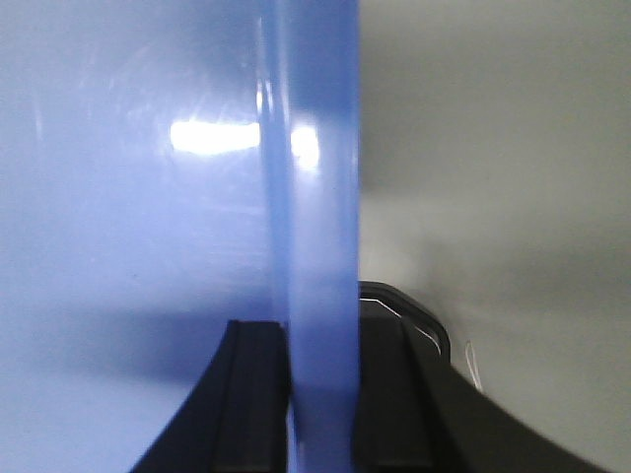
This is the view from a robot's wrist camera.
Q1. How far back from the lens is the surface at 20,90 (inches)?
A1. About 5.1 inches from the camera.

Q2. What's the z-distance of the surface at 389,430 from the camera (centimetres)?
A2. 8.1 centimetres from the camera.

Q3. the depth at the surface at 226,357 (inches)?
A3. Approximately 3.7 inches.

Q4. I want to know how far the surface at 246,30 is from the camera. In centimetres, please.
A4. About 12.7 centimetres from the camera.

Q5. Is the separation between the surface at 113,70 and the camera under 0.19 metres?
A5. Yes.

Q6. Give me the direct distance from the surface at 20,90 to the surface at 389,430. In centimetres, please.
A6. Just about 12.3 centimetres.

